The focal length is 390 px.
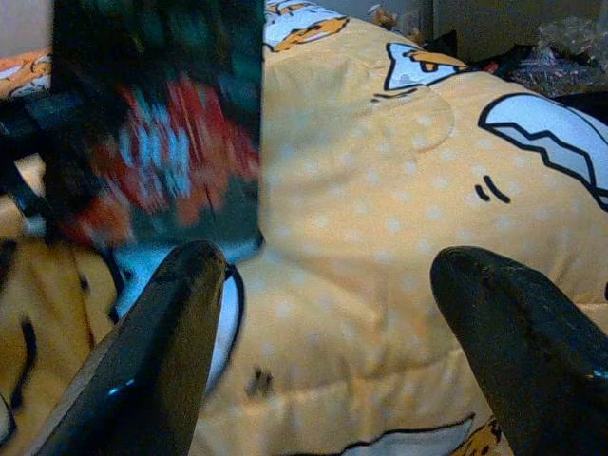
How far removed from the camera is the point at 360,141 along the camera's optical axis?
0.335 metres

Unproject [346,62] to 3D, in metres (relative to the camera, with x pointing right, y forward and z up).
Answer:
(0.052, 0.459, 0.196)

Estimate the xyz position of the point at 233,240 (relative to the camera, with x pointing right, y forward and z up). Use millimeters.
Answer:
(-54, 294, -12)

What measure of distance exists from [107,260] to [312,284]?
0.476ft

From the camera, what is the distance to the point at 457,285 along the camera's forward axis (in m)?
0.093

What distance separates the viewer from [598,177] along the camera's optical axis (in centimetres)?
29.7

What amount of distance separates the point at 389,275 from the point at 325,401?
9.5 centimetres

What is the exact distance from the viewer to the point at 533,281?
7.6 centimetres

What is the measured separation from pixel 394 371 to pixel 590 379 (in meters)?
0.240

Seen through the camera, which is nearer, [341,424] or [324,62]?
[341,424]

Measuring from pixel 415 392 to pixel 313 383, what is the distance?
91 mm

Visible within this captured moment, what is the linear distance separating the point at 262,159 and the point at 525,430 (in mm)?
291

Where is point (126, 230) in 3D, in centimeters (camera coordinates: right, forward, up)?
(-12.5, 27.3, -0.3)

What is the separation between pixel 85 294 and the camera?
0.260 meters

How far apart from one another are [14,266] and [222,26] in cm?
20.2

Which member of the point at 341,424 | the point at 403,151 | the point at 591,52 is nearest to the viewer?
the point at 341,424

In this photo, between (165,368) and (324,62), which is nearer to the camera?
(165,368)

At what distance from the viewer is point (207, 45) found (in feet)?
0.824

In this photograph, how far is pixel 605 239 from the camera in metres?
0.296

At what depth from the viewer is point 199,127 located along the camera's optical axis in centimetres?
26.7

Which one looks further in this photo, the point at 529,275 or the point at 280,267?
the point at 280,267

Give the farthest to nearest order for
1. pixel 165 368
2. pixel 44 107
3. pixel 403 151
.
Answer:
pixel 403 151 > pixel 44 107 > pixel 165 368

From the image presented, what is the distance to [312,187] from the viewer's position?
1.015 feet
